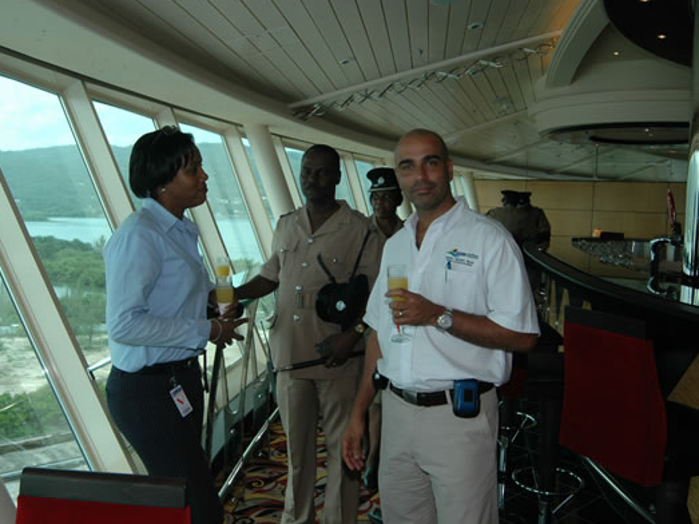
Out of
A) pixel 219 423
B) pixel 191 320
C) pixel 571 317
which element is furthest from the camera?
pixel 219 423

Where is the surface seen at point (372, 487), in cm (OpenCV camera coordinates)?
(14, 136, 361)

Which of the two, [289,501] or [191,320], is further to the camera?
[289,501]

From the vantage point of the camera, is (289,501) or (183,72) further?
(183,72)

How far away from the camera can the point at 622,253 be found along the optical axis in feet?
28.1

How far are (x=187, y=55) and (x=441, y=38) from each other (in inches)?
97.3

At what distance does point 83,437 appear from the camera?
3.58 meters

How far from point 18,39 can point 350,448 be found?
3.25 metres

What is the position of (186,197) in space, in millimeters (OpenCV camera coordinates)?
(-610, -243, 2234)

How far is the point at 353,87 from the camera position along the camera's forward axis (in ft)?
24.0

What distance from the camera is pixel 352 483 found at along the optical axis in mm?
2822

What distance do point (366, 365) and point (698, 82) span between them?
2874 mm

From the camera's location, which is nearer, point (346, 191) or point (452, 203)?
point (452, 203)

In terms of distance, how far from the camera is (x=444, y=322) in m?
1.85

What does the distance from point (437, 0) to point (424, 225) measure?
3237mm

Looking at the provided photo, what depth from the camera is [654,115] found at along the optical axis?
8311 mm

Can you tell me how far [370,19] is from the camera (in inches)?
196

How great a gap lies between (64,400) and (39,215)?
123 cm

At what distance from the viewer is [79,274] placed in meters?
4.15

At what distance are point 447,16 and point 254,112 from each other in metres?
2.73

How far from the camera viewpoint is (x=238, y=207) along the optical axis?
8.20m

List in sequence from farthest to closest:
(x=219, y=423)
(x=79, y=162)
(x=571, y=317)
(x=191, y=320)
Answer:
1. (x=79, y=162)
2. (x=219, y=423)
3. (x=571, y=317)
4. (x=191, y=320)

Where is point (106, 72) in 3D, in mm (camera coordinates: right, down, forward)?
(-1924, -1496, 4726)
